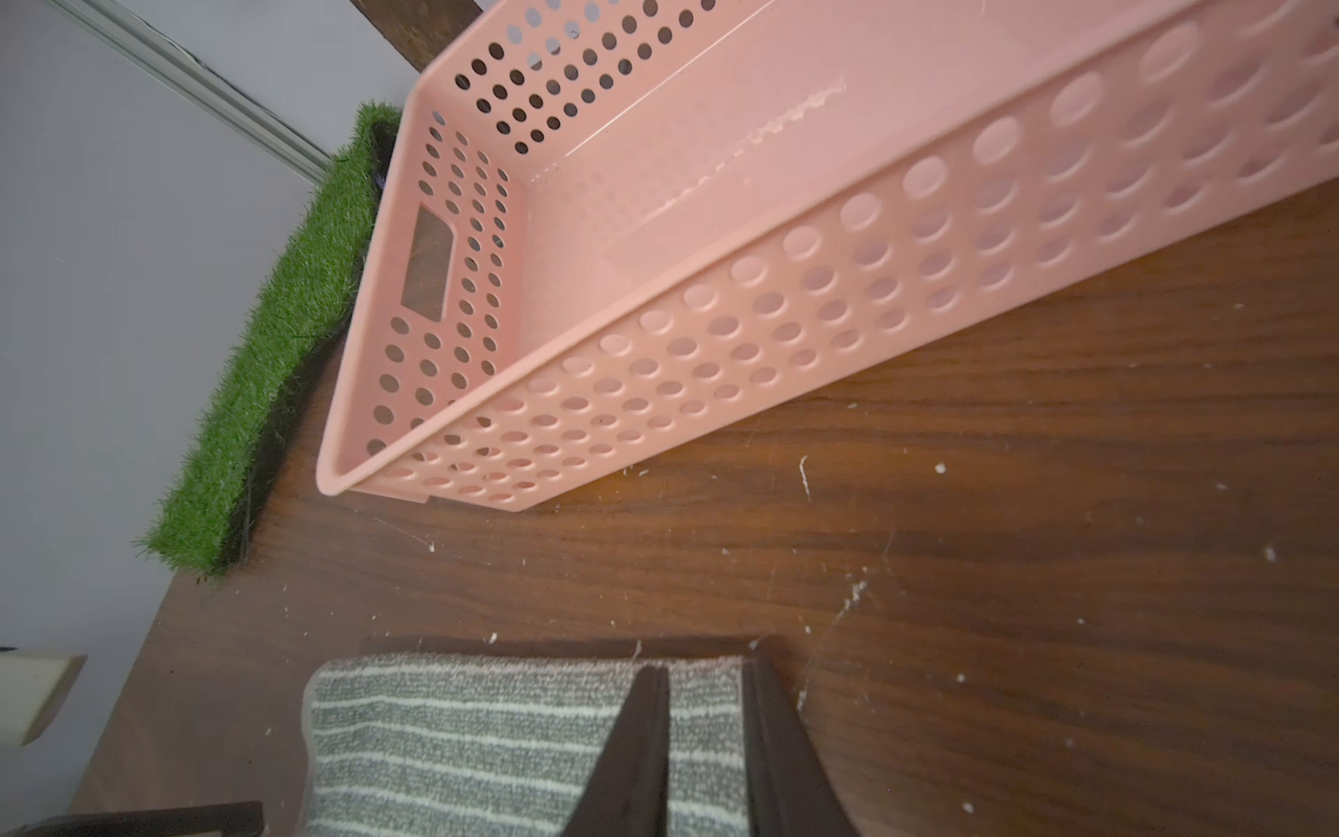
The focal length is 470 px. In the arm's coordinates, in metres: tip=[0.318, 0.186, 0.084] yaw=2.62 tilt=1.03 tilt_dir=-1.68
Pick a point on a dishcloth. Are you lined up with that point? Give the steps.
Dishcloth: pixel (469, 746)
Spot straight below the gripper: (805, 679)
Gap right in the picture ≈ -0.144 m
Gap up in the picture ≈ -0.027 m
Picture right, in the arm's axes = (cos(yaw), sin(yaw)) = (cos(2.62), sin(2.62)) = (-0.867, 0.498)
Picture up, in the arm's axes = (-sin(yaw), cos(yaw)) = (-0.498, -0.867)
Move = gap right × picture right + gap up × picture up = -0.144 × (-0.867, 0.498) + (-0.027) × (-0.498, -0.867) = (0.138, -0.048) m
Target = tip + move = (0.318, 0.186) + (0.138, -0.048) = (0.456, 0.138) m
Distance to move = √(0.138² + (-0.048)²) = 0.146 m
Lined up (within 0.02 m)? 0.146 ≥ 0.02, so no
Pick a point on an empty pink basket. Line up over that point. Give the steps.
Empty pink basket: pixel (724, 328)
Spot straight below the gripper: (805, 679)
Gap right in the picture ≈ 0.006 m, after correcting for the viewing angle (in raw pixels, the point is left of the landing spot)
Gap up in the picture ≈ 0.089 m
Picture right, in the arm's axes = (cos(yaw), sin(yaw)) = (cos(2.62), sin(2.62)) = (-0.867, 0.498)
Picture up, in the arm's axes = (-sin(yaw), cos(yaw)) = (-0.498, -0.867)
Move = gap right × picture right + gap up × picture up = 0.006 × (-0.867, 0.498) + 0.089 × (-0.498, -0.867) = (-0.050, -0.074) m
Target = tip + move = (0.318, 0.186) + (-0.050, -0.074) = (0.268, 0.112) m
Distance to move = √((-0.050)² + (-0.074)²) = 0.089 m
Lined up already (within 0.02 m)? 0.089 ≥ 0.02, so no
